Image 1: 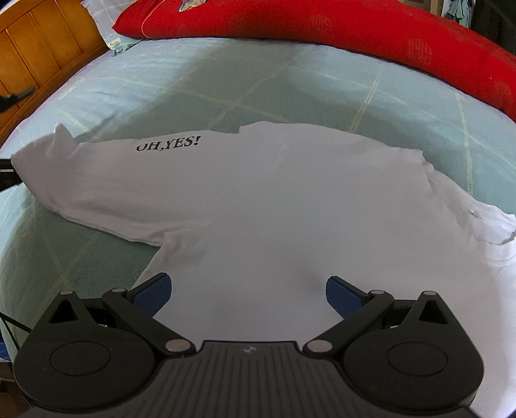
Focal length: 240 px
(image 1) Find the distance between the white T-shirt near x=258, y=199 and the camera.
Around 20.0 cm
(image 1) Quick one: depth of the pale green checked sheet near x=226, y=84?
Around 31.9 cm
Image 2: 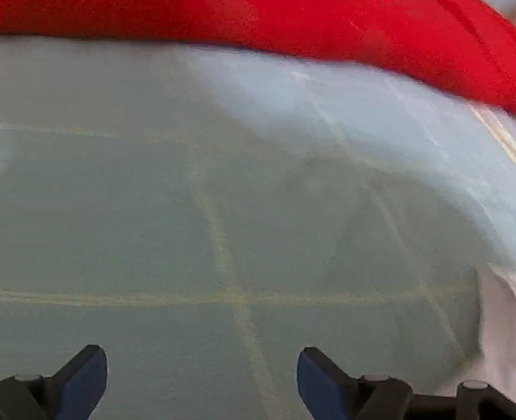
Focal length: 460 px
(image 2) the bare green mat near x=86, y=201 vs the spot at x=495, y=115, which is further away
The spot at x=495, y=115
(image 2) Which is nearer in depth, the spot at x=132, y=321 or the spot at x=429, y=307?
The spot at x=132, y=321
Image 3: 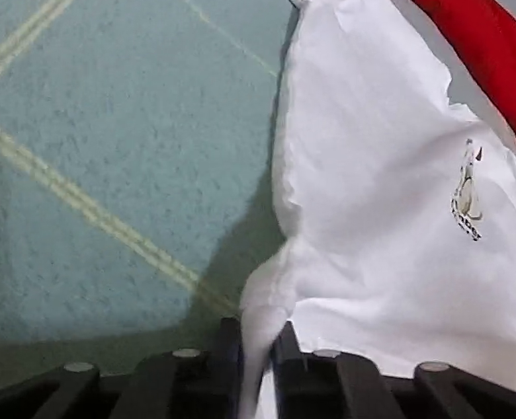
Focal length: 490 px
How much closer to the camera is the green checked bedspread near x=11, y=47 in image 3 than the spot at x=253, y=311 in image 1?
2.5 cm
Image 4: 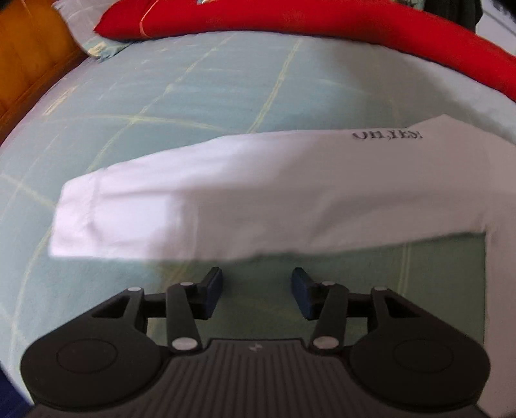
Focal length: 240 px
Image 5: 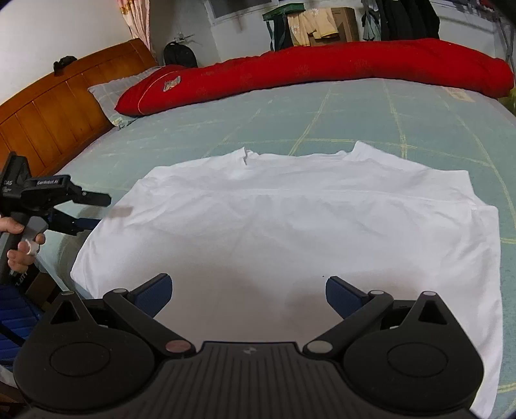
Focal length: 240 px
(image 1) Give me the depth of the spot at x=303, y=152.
Around 21.9 cm
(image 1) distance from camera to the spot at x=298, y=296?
Around 15.8 cm
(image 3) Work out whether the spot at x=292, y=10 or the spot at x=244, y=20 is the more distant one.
The spot at x=292, y=10
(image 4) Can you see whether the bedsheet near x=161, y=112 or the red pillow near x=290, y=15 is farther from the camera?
The red pillow
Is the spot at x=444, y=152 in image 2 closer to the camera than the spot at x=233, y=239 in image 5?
Nope
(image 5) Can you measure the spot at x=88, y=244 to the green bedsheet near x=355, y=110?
Around 51.5 cm
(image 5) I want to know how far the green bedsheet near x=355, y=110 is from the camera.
Around 40.1 cm
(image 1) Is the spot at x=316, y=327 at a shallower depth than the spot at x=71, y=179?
Yep
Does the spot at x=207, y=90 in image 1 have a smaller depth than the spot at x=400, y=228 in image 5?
Nope
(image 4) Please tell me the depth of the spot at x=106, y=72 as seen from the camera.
Around 39.9 cm
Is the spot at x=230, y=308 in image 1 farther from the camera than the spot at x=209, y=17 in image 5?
Nope
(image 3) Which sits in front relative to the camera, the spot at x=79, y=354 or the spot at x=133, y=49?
The spot at x=79, y=354
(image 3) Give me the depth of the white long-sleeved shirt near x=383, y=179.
Around 28.6 cm
